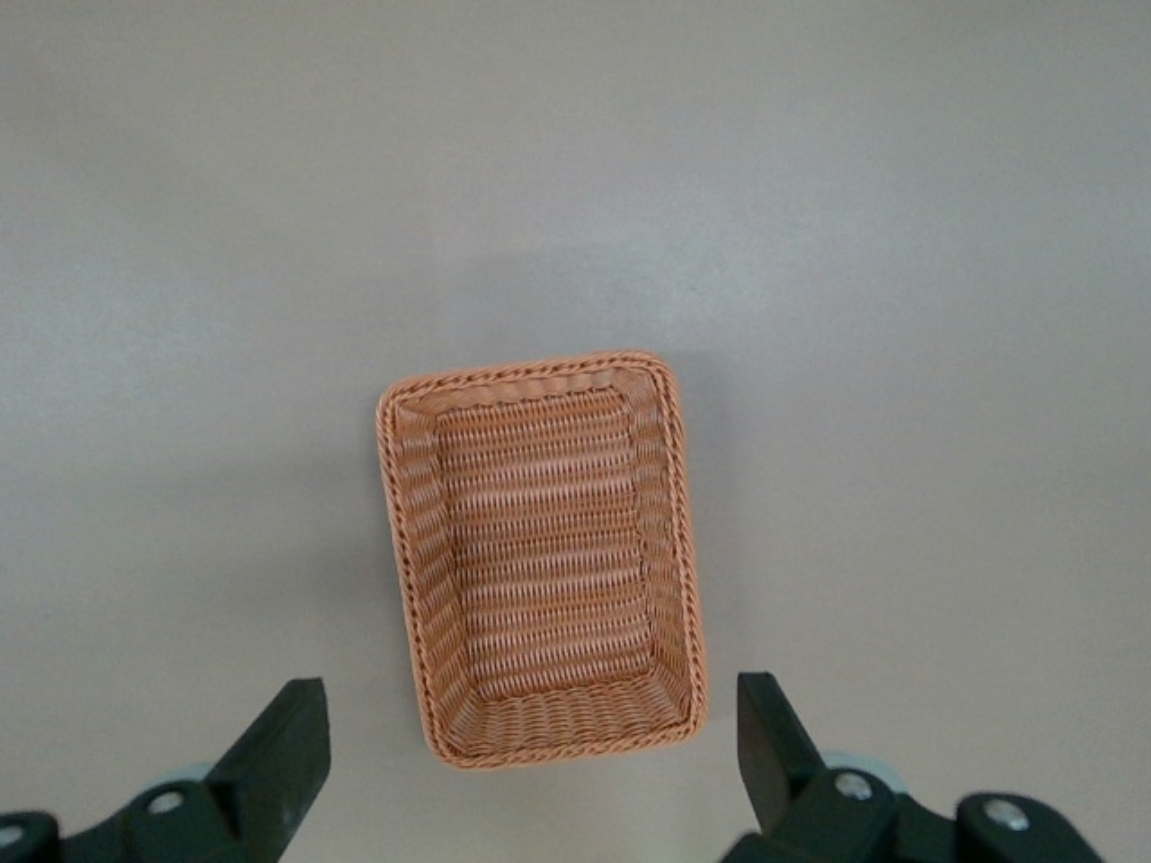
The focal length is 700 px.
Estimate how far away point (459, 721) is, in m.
0.62
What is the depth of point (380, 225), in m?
0.60
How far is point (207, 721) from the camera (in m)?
0.65
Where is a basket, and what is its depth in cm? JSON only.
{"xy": [536, 484], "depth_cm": 62.5}
